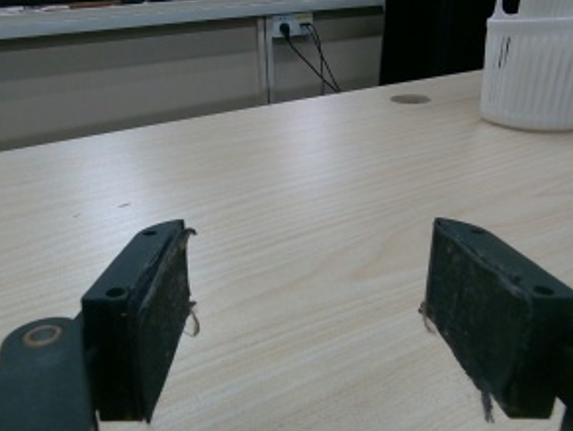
Question: Estimate how far from the lens pixel x=384, y=420 is. (in centimetres)
Answer: 14.8

Question: which one is more distant pixel x=153, y=22 or the basket
Answer: pixel x=153, y=22

